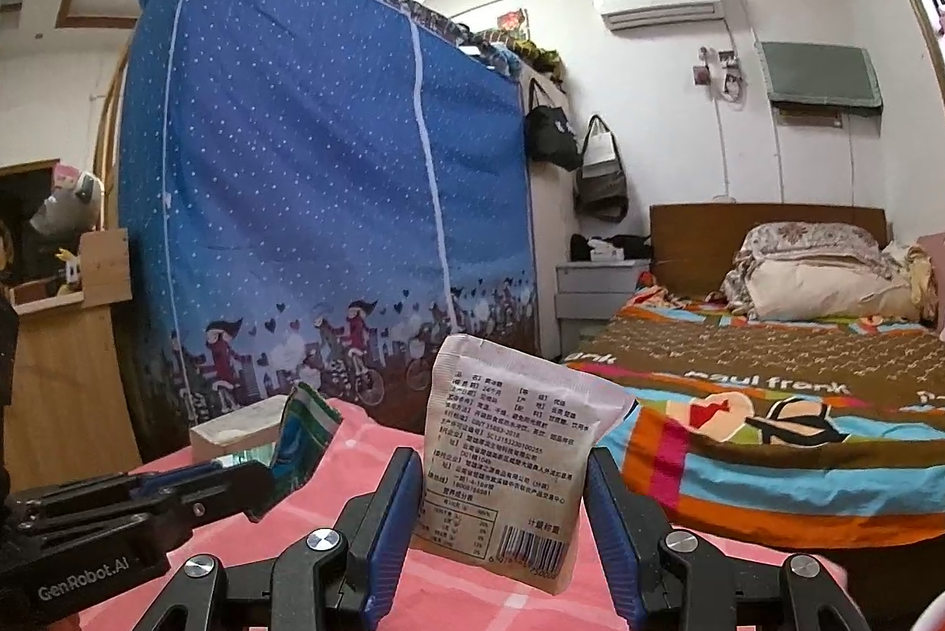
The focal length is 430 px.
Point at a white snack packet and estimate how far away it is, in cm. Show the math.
Pixel: (514, 461)
Opposite edges: (473, 565), (542, 358)
Apparent size = sqrt((542 - 473)^2 + (565 - 358)^2) = 218 px
Real size: about 5.9 cm
Distance from the camera = focal length * real size / apparent size = 430 * 5.9 / 218 = 11.6 cm
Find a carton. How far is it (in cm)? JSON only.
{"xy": [245, 430], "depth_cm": 34.6}
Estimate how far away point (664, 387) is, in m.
0.78
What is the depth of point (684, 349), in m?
1.16
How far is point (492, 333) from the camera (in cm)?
151.2
